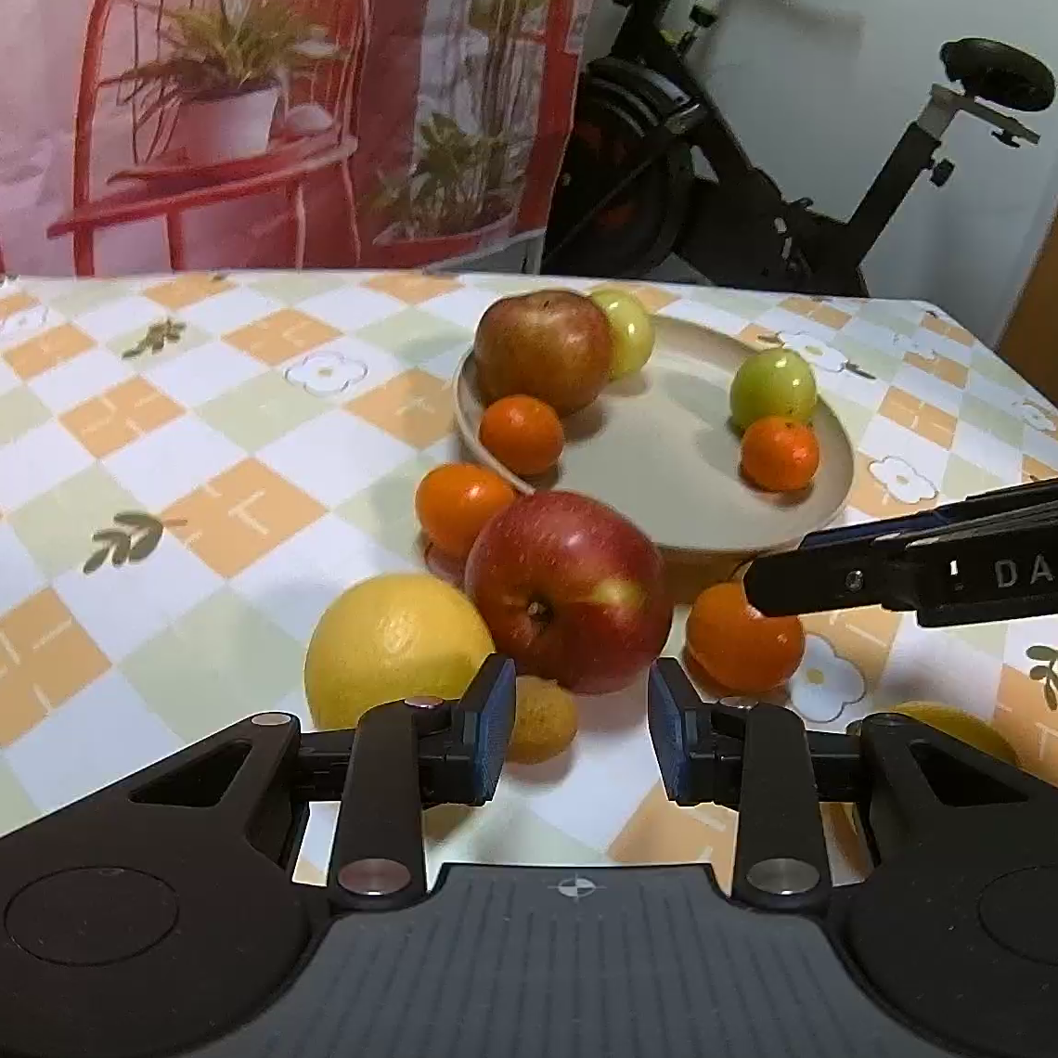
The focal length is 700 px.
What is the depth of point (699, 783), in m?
0.109
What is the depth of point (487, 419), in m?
0.293
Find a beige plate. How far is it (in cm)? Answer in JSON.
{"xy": [667, 448], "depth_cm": 34.0}
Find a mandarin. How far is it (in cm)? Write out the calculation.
Location: (458, 509)
Edge pixels: (426, 539), (487, 469)
Apparent size = sqrt((487 - 426)**2 + (539 - 469)**2) = 93 px
Actual size ~ 3.5 cm
Distance = focal length * actual size / apparent size = 700 * 3.5 / 93 = 26.3 cm
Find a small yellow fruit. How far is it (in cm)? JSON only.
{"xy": [547, 722], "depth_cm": 19.7}
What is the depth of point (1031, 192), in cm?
107.6
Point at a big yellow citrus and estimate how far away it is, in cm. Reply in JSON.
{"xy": [393, 652], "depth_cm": 17.3}
